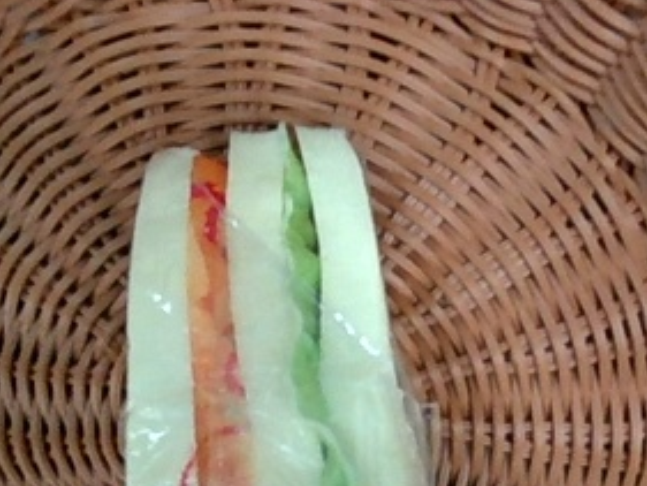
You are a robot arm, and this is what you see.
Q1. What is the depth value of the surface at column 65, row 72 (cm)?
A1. The camera is 22.9 cm from the surface at column 65, row 72.

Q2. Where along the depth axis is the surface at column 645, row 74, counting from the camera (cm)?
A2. 18.7 cm, roughly.

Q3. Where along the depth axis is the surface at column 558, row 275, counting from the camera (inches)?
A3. The camera is 8.3 in from the surface at column 558, row 275.

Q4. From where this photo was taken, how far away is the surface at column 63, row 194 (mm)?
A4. Depth: 232 mm.

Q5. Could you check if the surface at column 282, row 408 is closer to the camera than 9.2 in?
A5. yes

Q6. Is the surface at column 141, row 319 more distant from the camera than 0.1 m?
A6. yes

